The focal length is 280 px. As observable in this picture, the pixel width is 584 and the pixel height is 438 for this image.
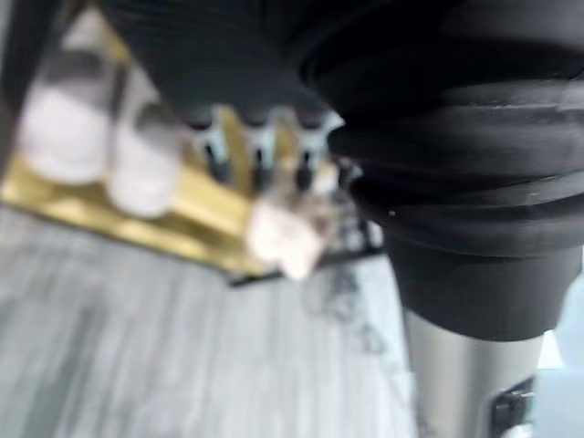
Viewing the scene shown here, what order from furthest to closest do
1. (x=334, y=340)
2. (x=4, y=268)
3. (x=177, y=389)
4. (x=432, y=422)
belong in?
(x=334, y=340)
(x=177, y=389)
(x=4, y=268)
(x=432, y=422)

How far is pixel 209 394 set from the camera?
0.717m

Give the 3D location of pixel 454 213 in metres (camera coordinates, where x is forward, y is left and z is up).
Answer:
(0.083, -0.045, 0.006)

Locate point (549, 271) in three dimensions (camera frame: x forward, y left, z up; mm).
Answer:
(92, -81, -12)

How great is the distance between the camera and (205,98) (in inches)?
4.20

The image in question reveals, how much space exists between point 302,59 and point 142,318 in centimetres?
68.0

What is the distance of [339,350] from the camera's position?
1.005 m

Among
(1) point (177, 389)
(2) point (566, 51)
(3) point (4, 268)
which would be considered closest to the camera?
(2) point (566, 51)

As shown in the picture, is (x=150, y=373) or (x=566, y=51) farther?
(x=150, y=373)

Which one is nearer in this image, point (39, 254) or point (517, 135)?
point (517, 135)

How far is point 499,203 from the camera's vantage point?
0.261 feet

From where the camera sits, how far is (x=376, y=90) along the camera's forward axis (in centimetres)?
7.9

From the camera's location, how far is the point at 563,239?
0.265ft

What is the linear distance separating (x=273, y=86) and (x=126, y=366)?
67.6 centimetres

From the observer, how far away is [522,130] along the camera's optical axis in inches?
2.72

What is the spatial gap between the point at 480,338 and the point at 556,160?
0.228ft

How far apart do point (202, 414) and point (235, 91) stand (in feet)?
2.598

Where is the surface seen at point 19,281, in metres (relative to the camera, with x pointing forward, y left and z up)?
(0.485, 0.474, -0.079)

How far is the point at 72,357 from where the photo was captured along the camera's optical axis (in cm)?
52.0

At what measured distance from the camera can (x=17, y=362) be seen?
0.462 m

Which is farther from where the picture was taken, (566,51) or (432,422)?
(432,422)

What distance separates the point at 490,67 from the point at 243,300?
84.7 cm

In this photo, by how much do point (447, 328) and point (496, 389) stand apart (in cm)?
3.5
